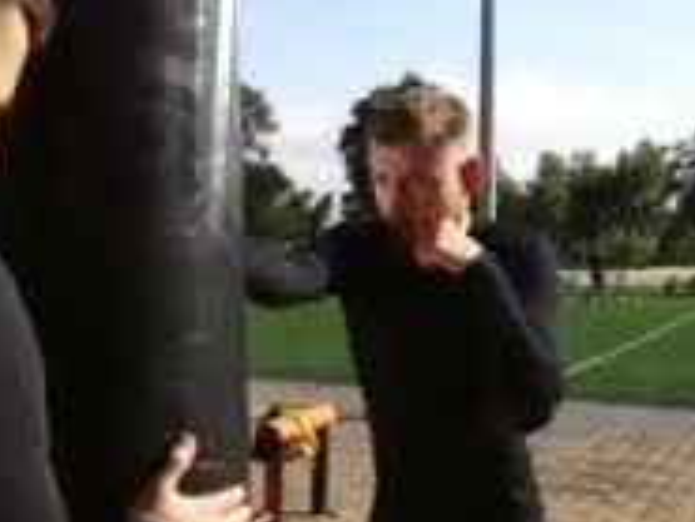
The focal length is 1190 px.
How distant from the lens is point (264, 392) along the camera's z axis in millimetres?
14953

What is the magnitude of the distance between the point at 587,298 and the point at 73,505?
150ft

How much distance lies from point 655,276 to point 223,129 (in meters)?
65.2

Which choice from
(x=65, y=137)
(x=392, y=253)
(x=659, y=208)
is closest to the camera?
(x=65, y=137)

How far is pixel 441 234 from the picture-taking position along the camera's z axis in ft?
8.60

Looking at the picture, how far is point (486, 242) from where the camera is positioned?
9.61ft

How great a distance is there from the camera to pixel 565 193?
74157mm

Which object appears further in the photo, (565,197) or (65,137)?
(565,197)

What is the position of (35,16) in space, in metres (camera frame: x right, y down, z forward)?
(-0.33, -0.26, 1.23)

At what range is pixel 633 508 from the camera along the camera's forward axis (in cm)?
854

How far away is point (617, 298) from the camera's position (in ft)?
159

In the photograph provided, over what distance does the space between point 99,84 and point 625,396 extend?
1398 centimetres

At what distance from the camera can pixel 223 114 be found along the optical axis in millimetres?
1800

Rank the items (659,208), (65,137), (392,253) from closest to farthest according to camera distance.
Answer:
(65,137) < (392,253) < (659,208)

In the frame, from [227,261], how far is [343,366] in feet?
54.7

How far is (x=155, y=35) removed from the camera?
1655mm

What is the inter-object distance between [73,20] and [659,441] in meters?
10.6

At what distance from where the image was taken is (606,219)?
2865 inches

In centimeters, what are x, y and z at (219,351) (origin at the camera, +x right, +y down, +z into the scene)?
(-19, 13, 176)

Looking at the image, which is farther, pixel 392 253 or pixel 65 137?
pixel 392 253

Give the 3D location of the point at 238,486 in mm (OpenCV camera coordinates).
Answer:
(-163, 332, 1742)

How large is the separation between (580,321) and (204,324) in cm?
3052
